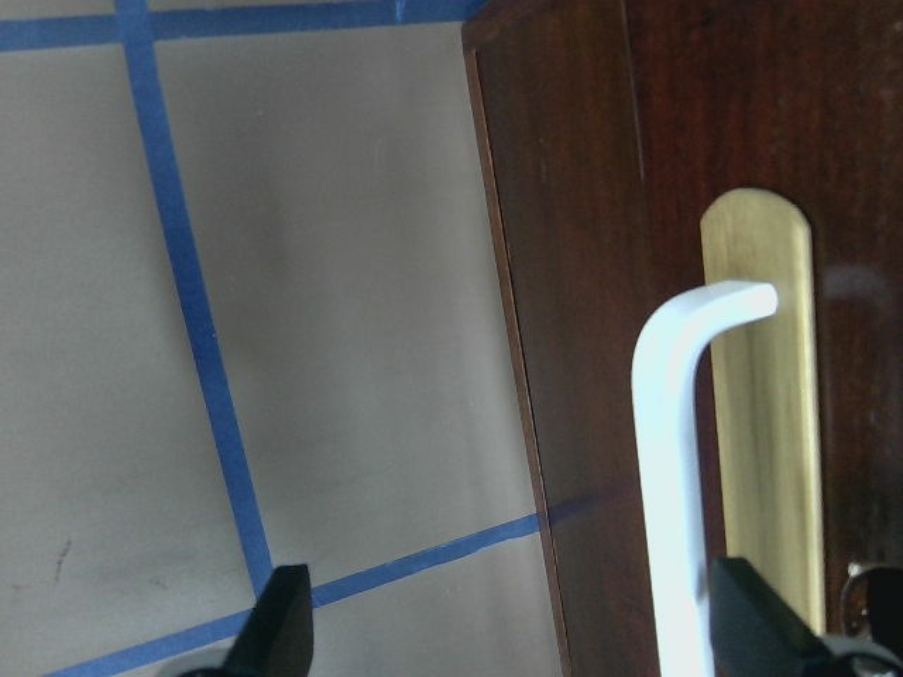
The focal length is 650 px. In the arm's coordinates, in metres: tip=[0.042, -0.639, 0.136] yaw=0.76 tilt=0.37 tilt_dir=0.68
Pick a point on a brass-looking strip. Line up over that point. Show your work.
Brass-looking strip: pixel (762, 423)
Where the gripper would land: (372, 432)
Offset right in the picture ~ 0.058 m
Offset up in the picture ~ 0.036 m
Picture right, in the arm's axes = (cos(yaw), sin(yaw)) = (cos(0.76), sin(0.76)) = (0.725, 0.689)
Picture up, in the arm's axes = (-sin(yaw), cos(yaw)) = (-0.689, 0.725)
Move = offset right * picture right + offset up * picture up = 0.058 * (0.725, 0.689) + 0.036 * (-0.689, 0.725) = (0.017, 0.066) m
Goal = tip + move = (0.042, -0.639) + (0.017, 0.066) = (0.059, -0.573) m
Distance to move = sqrt(0.017**2 + 0.066**2) = 0.068 m
Lined up before moving (within 0.02 m)? 0.068 >= 0.02, so no
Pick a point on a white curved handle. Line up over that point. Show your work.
White curved handle: pixel (666, 467)
Where the gripper would land: (372, 432)
Offset right in the picture ~ 0.030 m
Offset up in the picture ~ 0.030 m, after correcting for the viewing angle (in raw pixels, the point is below the landing spot)
Picture right, in the arm's axes = (cos(yaw), sin(yaw)) = (cos(0.76), sin(0.76)) = (0.725, 0.689)
Picture up, in the arm's axes = (-sin(yaw), cos(yaw)) = (-0.689, 0.725)
Move = offset right * picture right + offset up * picture up = 0.030 * (0.725, 0.689) + 0.030 * (-0.689, 0.725) = (0.001, 0.042) m
Goal = tip + move = (0.042, -0.639) + (0.001, 0.042) = (0.043, -0.597) m
Distance to move = sqrt(0.001**2 + 0.042**2) = 0.042 m
Lined up before moving (within 0.02 m)? 0.042 >= 0.02, so no
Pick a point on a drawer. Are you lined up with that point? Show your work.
Drawer: pixel (580, 394)
Where the gripper would land: (372, 432)
Offset right in the picture ~ 0.069 m
Offset up in the picture ~ 0.023 m
Picture right, in the arm's axes = (cos(yaw), sin(yaw)) = (cos(0.76), sin(0.76)) = (0.725, 0.689)
Picture up, in the arm's axes = (-sin(yaw), cos(yaw)) = (-0.689, 0.725)
Move = offset right * picture right + offset up * picture up = 0.069 * (0.725, 0.689) + 0.023 * (-0.689, 0.725) = (0.034, 0.064) m
Goal = tip + move = (0.042, -0.639) + (0.034, 0.064) = (0.076, -0.575) m
Distance to move = sqrt(0.034**2 + 0.064**2) = 0.072 m
Lined up (within 0.02 m)? 0.072 >= 0.02, so no
